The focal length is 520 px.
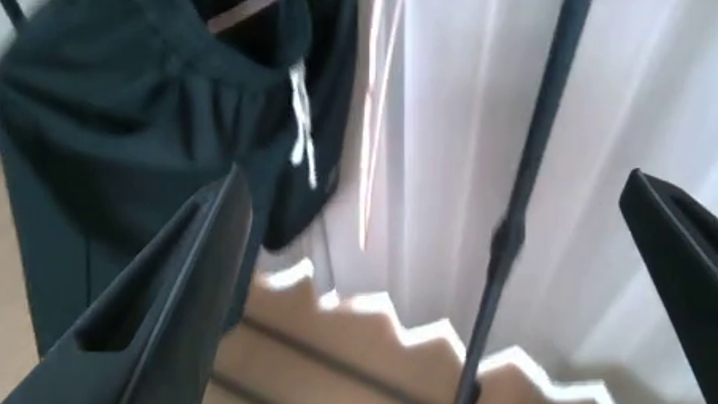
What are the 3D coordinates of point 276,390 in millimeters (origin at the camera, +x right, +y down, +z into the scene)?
(-205, 478, 1295)

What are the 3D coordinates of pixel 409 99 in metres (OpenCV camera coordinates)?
(0.088, -0.173, 0.863)

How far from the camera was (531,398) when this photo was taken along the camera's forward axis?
1269 millimetres

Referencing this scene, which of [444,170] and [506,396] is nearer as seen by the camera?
[444,170]

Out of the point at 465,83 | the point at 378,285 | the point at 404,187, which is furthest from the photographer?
the point at 378,285

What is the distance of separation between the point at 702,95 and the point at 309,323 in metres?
1.102

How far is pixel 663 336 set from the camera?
0.961 metres

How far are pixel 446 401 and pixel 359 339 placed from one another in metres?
0.284

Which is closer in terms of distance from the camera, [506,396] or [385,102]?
[385,102]

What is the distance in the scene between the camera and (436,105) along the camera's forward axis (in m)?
0.862

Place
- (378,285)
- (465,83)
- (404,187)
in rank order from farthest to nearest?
1. (378,285)
2. (404,187)
3. (465,83)

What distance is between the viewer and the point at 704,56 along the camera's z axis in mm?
580

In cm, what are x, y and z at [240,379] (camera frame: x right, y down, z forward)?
(-30.0, 45.5, 131.8)

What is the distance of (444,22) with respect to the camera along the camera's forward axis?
743mm

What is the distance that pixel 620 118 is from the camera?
0.703 metres

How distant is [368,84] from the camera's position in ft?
2.998

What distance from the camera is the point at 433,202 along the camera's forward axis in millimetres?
1043

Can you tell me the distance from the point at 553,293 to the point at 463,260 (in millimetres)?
208

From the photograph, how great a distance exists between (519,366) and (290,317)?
0.639 m

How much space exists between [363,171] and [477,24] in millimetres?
436

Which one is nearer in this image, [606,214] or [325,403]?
[606,214]

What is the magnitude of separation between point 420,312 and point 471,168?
55.7 centimetres

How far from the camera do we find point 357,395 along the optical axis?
50.49 inches
